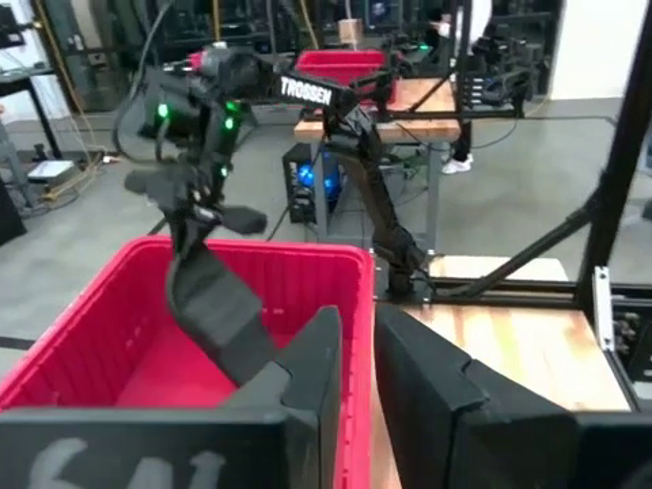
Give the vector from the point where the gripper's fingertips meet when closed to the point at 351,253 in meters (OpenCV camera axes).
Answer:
(0.034, -0.005, 0.644)

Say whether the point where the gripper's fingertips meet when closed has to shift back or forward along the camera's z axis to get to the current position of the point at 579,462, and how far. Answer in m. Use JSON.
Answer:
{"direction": "back", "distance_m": 0.073}

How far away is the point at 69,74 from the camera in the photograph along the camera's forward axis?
524.9cm

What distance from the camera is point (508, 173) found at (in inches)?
139.36

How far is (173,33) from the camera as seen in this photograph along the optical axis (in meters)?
4.868

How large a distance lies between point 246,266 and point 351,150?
277 mm

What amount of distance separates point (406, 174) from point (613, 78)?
3405 mm

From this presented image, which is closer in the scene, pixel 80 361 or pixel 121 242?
pixel 80 361

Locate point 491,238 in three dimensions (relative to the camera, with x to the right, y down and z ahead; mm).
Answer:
(1020, -38, 2733)

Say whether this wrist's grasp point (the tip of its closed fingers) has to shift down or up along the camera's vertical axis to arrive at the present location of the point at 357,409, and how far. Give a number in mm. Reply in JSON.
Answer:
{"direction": "down", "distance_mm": 164}

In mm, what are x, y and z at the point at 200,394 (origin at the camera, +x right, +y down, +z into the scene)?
(-216, 258, 748)

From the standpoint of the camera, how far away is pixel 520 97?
1.987 metres

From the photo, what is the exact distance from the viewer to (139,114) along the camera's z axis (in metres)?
0.475

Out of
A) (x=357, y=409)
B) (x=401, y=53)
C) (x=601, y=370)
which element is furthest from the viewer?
(x=401, y=53)

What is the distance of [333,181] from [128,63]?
13.208ft

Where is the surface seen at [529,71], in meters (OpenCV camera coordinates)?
(0.893, -0.762, 1.940)

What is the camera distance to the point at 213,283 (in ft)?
1.936

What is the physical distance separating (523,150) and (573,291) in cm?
342.0

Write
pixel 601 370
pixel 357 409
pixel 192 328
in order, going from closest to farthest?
pixel 357 409, pixel 192 328, pixel 601 370

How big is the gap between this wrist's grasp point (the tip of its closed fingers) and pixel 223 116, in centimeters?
46.2

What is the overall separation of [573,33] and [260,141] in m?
3.552

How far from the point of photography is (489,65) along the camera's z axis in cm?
206.5

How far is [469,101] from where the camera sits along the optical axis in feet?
6.865

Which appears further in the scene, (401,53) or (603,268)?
(401,53)

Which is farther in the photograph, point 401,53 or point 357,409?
point 401,53

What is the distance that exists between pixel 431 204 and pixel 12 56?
3.770 metres

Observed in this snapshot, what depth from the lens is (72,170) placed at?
382.8 centimetres
